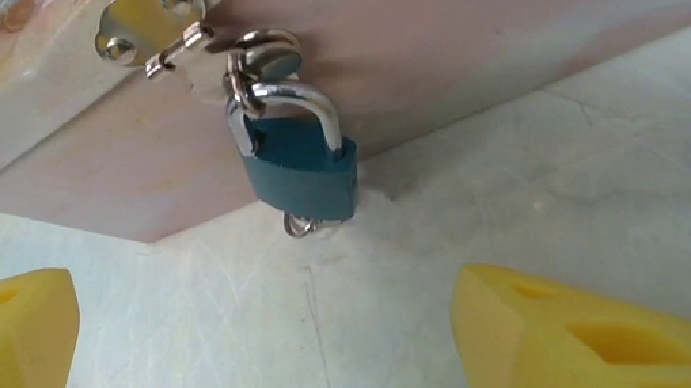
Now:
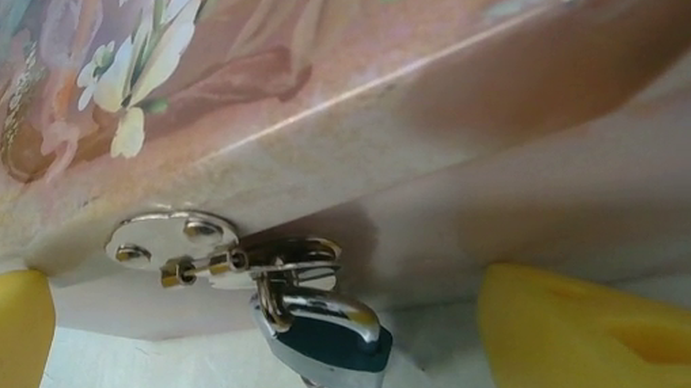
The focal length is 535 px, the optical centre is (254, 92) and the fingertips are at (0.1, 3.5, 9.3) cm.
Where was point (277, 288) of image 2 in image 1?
[247, 85]
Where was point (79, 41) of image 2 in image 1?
out of view
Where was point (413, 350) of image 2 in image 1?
[383, 185]
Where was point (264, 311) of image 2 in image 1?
[239, 107]
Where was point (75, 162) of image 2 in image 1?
out of view
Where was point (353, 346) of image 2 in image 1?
[321, 153]
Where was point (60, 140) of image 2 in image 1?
out of view
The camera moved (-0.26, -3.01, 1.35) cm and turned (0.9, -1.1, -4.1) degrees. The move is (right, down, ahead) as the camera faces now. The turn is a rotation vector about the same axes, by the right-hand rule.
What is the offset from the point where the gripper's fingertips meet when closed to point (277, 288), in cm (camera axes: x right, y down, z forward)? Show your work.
In image 1: (247, 85)
Lens distortion: small
Corrected for the turn = (247, 85) rotated by (-0.9, 1.1, 4.1) degrees = (257, 93)
Shift in y = 93 - 288 = -195 px
Pixels from centre = 93 - 92 = 1 px
Depth = (focal length * move down - pixels from centre * move ahead) / shift = (535 * (-3.01) - 1 * 1.35) / (-195) = (-1610.35 - 1.35) / (-195) = -1611.7 / (-195) = 8.3 cm
Right of the camera = (x - centre x) * depth / focal length = (277 - 254) * 8.3 / 535 = 0.4 cm
Down from the camera = (y - centre y) * depth / focal length = (288 - 92) * 8.3 / 535 = 3.0 cm
From the fingertips = (right, down, depth) - fingertips = (0.4, 3.0, 8.3) - (0.1, 3.5, 9.3) = (0.3, -0.5, -1.0) cm
Would closing now pinch that exact spot? yes
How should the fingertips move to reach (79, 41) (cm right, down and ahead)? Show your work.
In image 1: out of view, so can't triangulate
Depth ≈ 10.5 cm
Right of the camera = (x - centre x) * depth / focal length = (79 - 254) * 10.5 / 535 = -3.4 cm
Down from the camera = (y - centre y) * depth / focal length = (41 - 92) * 10.5 / 535 = -1.0 cm
From the fingertips = (right, down, depth) - fingertips = (-3.4, -1.0, 10.5) - (0.1, 3.5, 9.3) = (-3.5, -4.5, 1.2) cm
Would closing now pinch that exact spot? no
